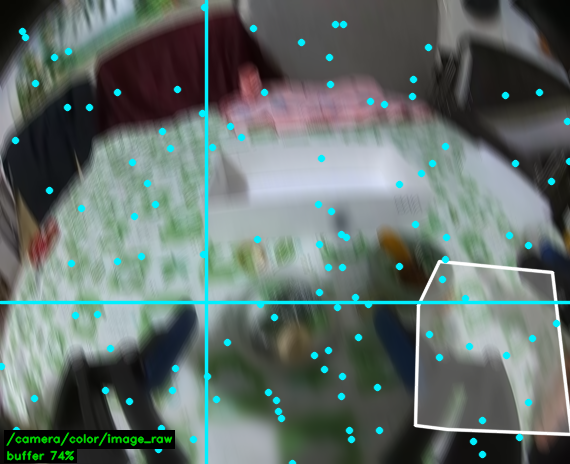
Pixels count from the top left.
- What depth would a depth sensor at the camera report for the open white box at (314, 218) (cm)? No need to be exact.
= 16
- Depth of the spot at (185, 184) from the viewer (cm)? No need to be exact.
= 24
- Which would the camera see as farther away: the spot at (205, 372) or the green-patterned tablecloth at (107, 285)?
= green-patterned tablecloth at (107, 285)
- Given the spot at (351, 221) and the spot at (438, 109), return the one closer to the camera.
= spot at (351, 221)
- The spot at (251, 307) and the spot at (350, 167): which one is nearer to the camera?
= spot at (251, 307)
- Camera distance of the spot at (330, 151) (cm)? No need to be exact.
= 21
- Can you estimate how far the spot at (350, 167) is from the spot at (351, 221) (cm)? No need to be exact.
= 9
